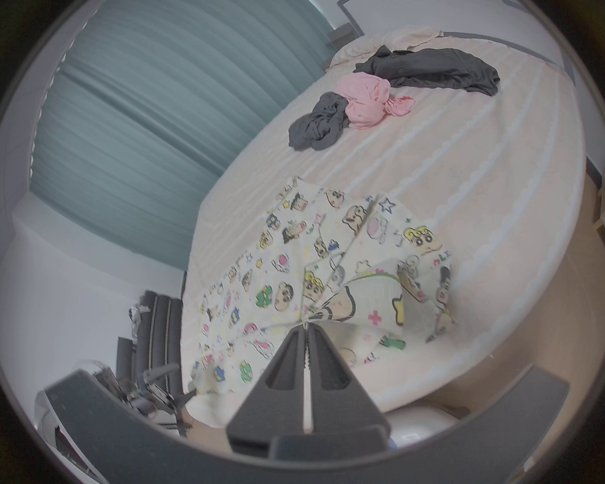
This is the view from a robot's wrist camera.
**Question:** Could you estimate how far the spot at pixel (x=378, y=160) is from the camera?
Options: 275mm | 175mm
**Answer:** 275mm

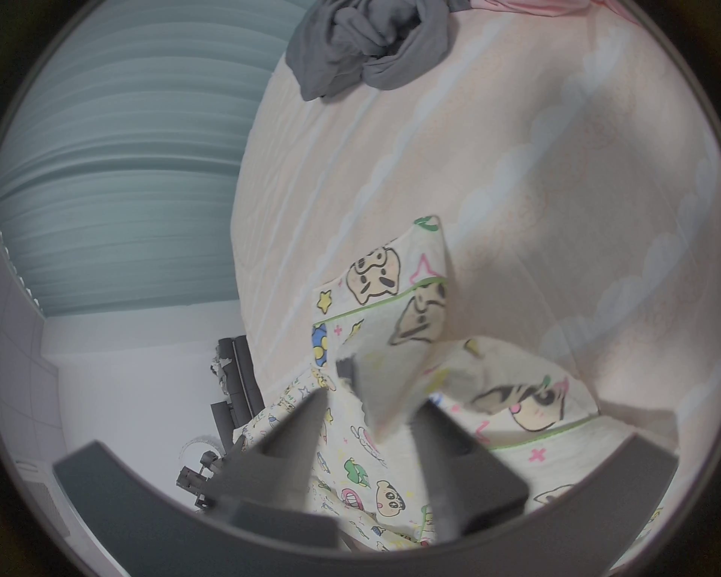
**Question:** Could you estimate how far the spot at pixel (x=194, y=354) is from the camera?
Options: 1661mm | 7156mm | 3447mm | 800mm
**Answer:** 1661mm

